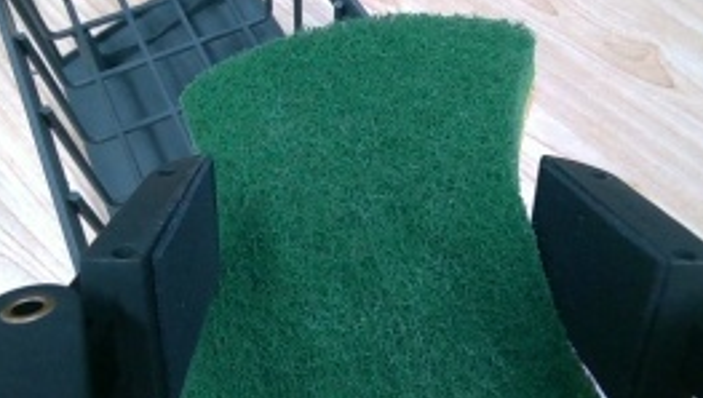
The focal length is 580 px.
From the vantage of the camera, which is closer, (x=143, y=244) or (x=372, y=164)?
(x=143, y=244)

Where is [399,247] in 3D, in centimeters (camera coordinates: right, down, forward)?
(0.8, 0.8, 9.8)

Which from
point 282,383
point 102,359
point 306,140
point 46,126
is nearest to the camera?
point 102,359

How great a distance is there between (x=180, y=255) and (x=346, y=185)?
0.037 metres

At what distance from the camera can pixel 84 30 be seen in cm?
22.2

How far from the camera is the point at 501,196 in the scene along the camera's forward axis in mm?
103

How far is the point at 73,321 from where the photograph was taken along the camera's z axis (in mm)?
63

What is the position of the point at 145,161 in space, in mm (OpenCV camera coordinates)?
(-82, -15, 229)

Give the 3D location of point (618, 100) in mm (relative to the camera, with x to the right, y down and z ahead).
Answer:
(126, -47, 278)

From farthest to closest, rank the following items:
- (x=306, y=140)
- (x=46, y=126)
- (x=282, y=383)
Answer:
1. (x=46, y=126)
2. (x=306, y=140)
3. (x=282, y=383)

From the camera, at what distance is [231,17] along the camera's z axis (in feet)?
0.790

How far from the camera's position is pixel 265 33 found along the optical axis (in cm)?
24.0

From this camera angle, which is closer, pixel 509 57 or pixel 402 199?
pixel 402 199

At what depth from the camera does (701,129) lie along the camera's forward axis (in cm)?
27.3

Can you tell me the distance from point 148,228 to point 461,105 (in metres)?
0.068

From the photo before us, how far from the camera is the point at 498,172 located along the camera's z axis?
106 millimetres

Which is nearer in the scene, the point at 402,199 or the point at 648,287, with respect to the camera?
the point at 648,287

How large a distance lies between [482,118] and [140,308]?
0.243ft

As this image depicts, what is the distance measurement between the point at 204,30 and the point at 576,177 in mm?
190

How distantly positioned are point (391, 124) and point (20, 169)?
19.6 centimetres

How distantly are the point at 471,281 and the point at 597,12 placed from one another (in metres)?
0.261

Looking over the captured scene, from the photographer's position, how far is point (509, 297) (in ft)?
0.307

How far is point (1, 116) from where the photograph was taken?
25.3 centimetres
